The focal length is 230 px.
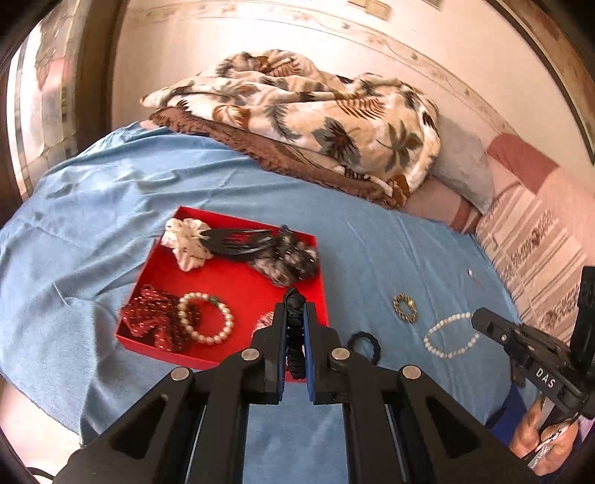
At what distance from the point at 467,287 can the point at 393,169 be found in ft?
1.321

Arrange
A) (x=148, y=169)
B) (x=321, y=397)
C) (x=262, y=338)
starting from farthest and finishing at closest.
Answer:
(x=148, y=169) → (x=262, y=338) → (x=321, y=397)

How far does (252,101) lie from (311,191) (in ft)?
1.037

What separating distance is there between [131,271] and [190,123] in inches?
21.08

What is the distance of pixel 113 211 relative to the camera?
319 millimetres

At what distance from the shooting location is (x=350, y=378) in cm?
6.5

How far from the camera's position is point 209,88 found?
528 mm

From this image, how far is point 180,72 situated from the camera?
0.664 metres

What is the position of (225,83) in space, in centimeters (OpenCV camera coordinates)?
(-21.4, -50.8, 53.8)

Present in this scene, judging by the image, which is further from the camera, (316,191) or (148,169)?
(316,191)

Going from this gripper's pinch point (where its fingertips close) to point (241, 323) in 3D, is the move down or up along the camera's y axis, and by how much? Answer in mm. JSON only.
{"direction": "down", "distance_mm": 55}

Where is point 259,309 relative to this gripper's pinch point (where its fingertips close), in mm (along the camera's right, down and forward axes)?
(-47, 44, 157)

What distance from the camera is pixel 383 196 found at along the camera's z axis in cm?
65.2

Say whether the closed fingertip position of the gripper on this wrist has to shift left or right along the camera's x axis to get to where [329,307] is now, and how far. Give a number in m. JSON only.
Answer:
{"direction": "right", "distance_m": 0.051}

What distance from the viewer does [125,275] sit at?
0.246 meters

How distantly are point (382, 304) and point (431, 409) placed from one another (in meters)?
0.339

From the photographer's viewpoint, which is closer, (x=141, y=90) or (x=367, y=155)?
(x=367, y=155)

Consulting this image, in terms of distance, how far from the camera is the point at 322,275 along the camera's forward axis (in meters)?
0.376

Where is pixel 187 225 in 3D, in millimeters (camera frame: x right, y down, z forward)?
(-164, -36, 316)

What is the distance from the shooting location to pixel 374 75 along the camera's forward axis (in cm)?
61.0

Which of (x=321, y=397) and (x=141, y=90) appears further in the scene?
(x=141, y=90)

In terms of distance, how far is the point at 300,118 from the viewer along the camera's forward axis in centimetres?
52.2

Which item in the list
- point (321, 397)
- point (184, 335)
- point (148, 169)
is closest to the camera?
point (321, 397)

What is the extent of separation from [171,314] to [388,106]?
2.410ft

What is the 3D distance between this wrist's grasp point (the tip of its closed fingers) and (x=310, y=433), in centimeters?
17.4

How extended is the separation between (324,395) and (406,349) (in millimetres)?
316

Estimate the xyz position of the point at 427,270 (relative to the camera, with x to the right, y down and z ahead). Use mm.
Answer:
(319, 51, 484)
